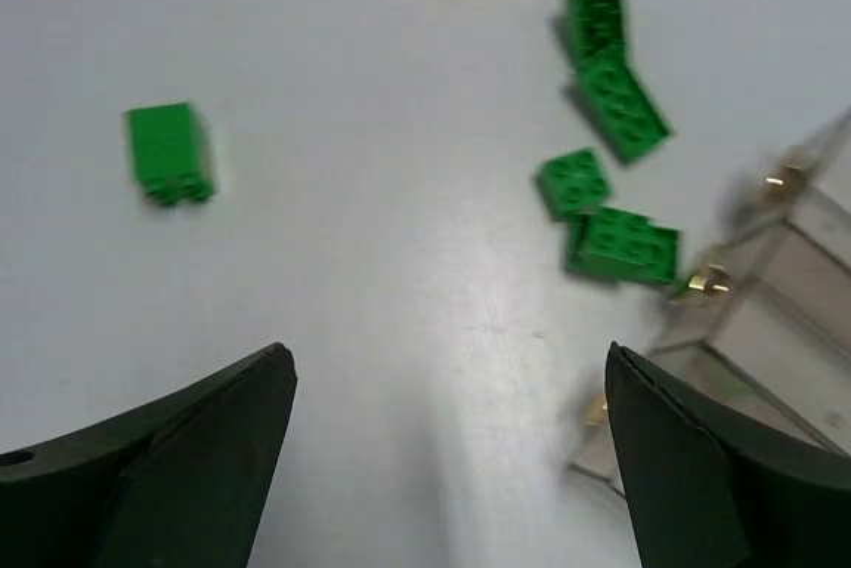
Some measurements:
Q1. how far r the fingers from the dark green lego at column 166, row 135
Give it in cm. Round it. Just the number.
A1. 22

Q2. how far r the fingers from the dark green brick at column 628, row 117
Give it in cm. Round it. Just the number.
A2. 25

